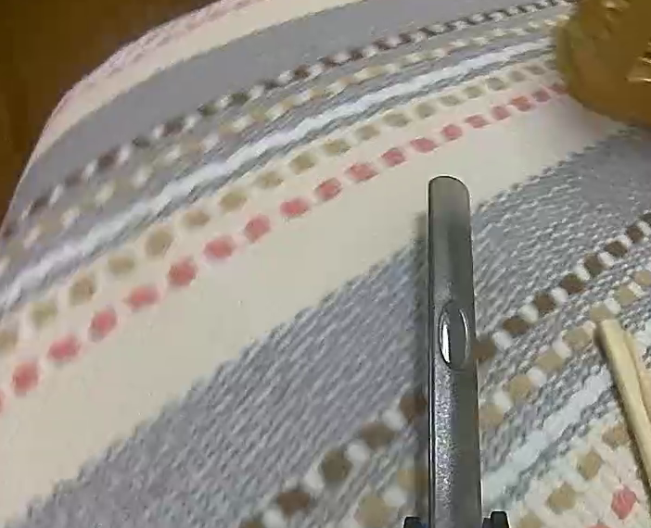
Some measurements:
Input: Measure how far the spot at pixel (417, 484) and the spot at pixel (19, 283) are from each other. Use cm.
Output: I get 13.6 cm.
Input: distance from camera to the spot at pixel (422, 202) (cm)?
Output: It's roughly 18.7 cm from the lens.
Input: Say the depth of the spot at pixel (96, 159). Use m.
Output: Maybe 0.195 m.
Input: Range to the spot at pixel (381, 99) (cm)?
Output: 21.7 cm from the camera.
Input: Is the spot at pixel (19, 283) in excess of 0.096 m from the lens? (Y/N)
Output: Y
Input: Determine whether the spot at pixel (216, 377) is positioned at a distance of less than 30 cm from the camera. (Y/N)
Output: Y
